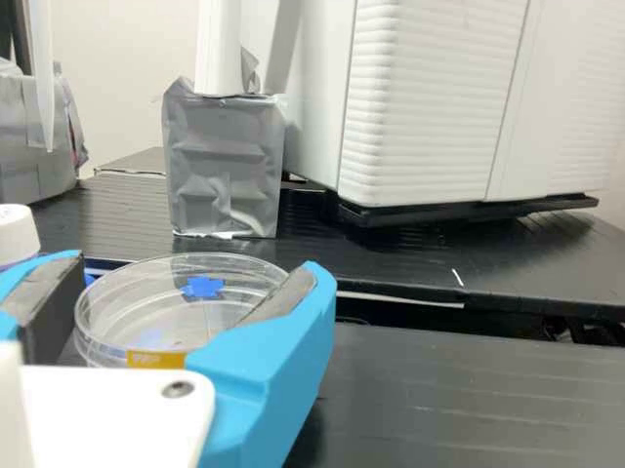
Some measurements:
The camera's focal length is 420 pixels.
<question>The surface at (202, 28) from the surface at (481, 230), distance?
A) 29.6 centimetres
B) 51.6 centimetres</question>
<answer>A</answer>
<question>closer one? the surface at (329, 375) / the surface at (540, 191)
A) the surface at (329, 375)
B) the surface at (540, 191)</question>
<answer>A</answer>
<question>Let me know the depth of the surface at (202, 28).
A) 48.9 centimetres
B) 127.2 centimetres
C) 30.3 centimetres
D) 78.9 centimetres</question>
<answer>C</answer>
